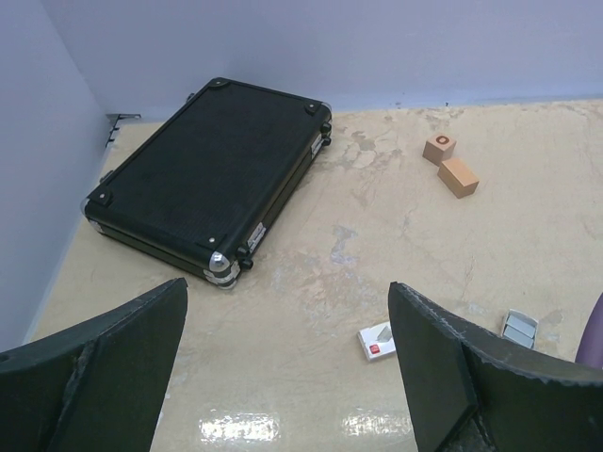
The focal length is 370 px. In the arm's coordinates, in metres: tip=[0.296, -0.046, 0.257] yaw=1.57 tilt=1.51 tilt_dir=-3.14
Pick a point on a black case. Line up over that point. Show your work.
Black case: pixel (195, 198)
Where the gripper would land: (311, 416)
Error right in the picture ≈ -0.128 m
Error up in the picture ≈ 0.218 m
Picture right, in the arm's axes = (cos(yaw), sin(yaw)) = (cos(1.57), sin(1.57)) = (0.001, 1.000)
Picture up, in the arm's axes = (-sin(yaw), cos(yaw)) = (-1.000, 0.001)
Move = error right × picture right + error up × picture up = -0.128 × (0.001, 1.000) + 0.218 × (-1.000, 0.001) = (-0.218, -0.128) m
Target = tip + move = (0.296, -0.046) + (-0.218, -0.128) = (0.078, -0.174) m
Length of the move = √((-0.218)² + (-0.128)²) = 0.253 m
Lined up before moving (within 0.02 m)? 0.253 ≥ 0.02, so no
